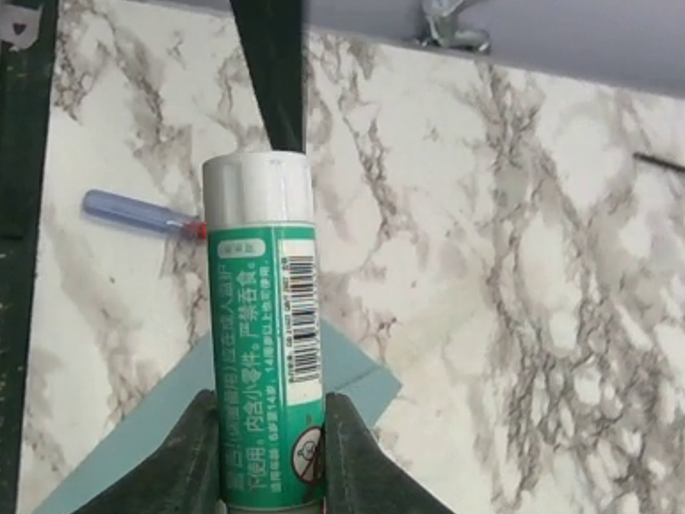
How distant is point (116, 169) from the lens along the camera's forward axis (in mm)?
443

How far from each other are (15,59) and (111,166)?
10.9 centimetres

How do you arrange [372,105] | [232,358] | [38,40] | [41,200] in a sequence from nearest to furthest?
[232,358] < [41,200] < [38,40] < [372,105]

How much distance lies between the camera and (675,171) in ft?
2.071

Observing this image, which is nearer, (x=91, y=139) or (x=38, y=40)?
(x=91, y=139)

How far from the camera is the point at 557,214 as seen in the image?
555 mm

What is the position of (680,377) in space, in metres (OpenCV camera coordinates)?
(0.248, 0.089, 0.515)

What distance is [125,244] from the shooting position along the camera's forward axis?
1.372 feet

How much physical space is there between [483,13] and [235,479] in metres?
0.591

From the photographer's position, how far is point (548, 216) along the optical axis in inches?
21.72

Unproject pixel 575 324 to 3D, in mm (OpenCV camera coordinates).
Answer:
(167, 49, 506)

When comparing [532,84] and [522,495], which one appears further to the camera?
[532,84]

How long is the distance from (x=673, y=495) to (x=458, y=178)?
10.52 inches

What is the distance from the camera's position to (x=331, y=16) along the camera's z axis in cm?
61.5

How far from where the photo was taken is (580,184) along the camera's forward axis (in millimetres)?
582

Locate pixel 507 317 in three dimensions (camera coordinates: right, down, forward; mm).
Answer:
(115, 43, 489)

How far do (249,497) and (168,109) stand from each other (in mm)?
405

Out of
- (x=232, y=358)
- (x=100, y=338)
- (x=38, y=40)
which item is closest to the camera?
(x=232, y=358)

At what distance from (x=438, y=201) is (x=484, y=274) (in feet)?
0.210

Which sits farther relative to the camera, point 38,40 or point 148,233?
point 38,40

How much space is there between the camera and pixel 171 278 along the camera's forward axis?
0.417 meters

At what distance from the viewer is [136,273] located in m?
0.411

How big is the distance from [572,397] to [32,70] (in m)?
0.424
